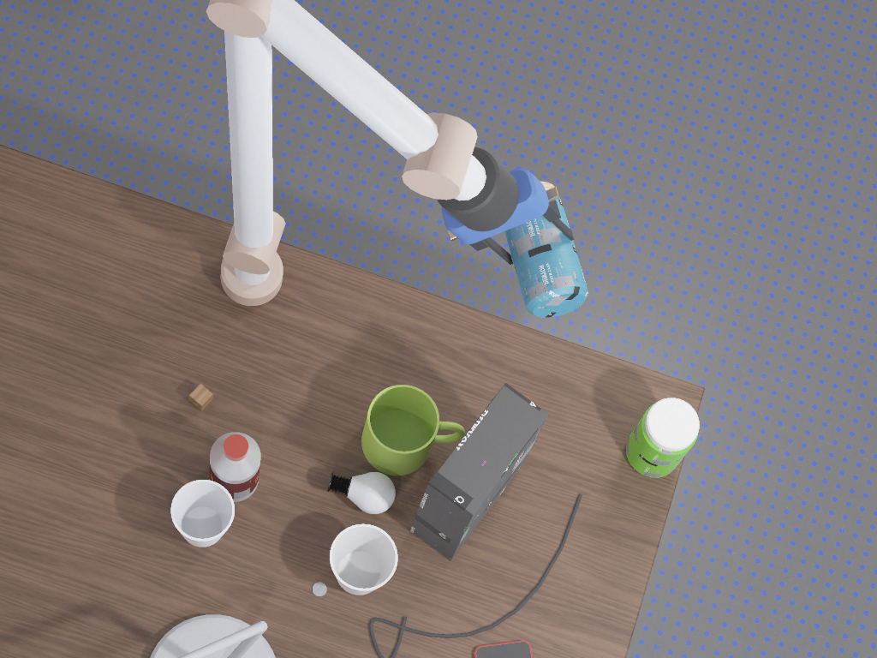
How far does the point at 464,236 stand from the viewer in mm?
2228

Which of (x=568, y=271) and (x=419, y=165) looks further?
(x=568, y=271)

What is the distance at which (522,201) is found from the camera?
7.197ft

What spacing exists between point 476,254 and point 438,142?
1.413 meters

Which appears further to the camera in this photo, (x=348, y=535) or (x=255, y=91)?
(x=348, y=535)

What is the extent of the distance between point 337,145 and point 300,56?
1.501 meters

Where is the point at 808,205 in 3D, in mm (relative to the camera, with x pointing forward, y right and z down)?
(3574, 639, -214)

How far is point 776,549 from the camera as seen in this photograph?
11.003ft

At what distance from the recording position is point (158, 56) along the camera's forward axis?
3.534 meters

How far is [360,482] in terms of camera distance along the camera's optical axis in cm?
257.0

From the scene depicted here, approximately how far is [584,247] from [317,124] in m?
0.500

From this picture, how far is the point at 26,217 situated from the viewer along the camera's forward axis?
269.0 centimetres

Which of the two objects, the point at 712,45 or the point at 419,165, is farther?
the point at 712,45

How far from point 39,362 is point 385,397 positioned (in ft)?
1.455

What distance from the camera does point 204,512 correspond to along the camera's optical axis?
2578mm

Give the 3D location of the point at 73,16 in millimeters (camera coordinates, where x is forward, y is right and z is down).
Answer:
(3543, -625, -534)

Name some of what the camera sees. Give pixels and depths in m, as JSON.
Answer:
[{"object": "box", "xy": [478, 471], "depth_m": 2.404}, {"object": "bottle", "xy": [235, 464], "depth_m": 2.485}]

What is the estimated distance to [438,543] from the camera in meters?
2.568
